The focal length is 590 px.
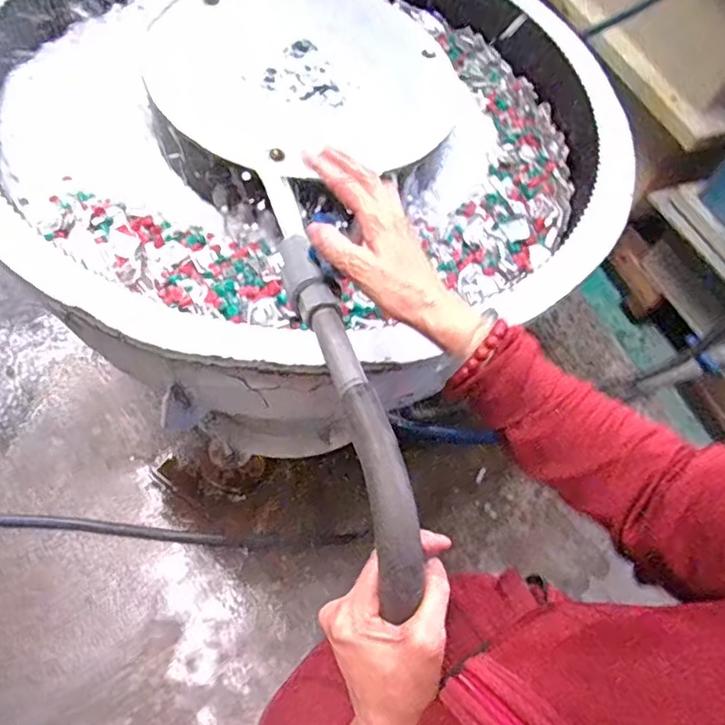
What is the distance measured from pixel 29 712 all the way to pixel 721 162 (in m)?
2.079

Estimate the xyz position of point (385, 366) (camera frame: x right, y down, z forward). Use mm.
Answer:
(25, 4, 638)

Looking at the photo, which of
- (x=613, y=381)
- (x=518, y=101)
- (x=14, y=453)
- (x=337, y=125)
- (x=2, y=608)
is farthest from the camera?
(x=613, y=381)

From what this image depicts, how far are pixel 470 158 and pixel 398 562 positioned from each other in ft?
2.572

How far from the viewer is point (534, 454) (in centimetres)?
41.2

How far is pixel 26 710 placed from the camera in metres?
1.136

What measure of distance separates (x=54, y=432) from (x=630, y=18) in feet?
6.879

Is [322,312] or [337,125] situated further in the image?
[337,125]

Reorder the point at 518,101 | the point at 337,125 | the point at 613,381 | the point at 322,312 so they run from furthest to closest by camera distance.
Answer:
the point at 613,381, the point at 518,101, the point at 337,125, the point at 322,312

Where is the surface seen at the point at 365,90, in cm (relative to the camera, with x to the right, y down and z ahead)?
(0.4, -38.9, 83.7)

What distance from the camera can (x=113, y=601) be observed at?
1243 millimetres

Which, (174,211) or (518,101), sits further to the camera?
(518,101)

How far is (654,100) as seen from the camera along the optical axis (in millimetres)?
1713

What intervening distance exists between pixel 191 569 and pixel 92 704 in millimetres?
302

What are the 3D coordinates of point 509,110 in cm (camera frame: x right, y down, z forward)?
(26.1, -44.7, 103.9)

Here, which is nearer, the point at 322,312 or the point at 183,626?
the point at 322,312

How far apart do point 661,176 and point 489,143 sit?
1.012 m

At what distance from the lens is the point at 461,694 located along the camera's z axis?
285 mm

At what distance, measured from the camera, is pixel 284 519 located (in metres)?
1.363

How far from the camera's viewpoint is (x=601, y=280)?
2054 mm

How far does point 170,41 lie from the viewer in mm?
829

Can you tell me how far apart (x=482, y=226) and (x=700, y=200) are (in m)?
1.149

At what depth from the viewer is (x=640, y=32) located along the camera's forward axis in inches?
72.16
